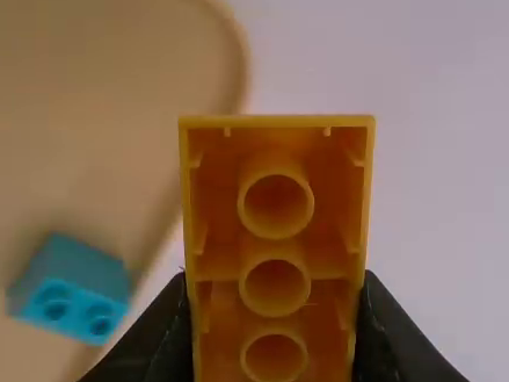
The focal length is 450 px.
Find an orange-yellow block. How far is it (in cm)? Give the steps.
Location: (277, 187)
Endpoints: (187, 262), (364, 262)
Span in pixels = 364 - 187 = 177 px
Actual span ~ 3.1 cm
Distance from the camera = focal length * actual span / span in pixels = 450 * 3.1 / 177 = 7.9 cm
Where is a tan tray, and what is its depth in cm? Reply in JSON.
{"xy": [48, 53], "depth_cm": 15.2}
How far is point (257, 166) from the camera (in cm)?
7.6
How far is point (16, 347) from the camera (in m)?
0.18
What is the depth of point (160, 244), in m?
0.19
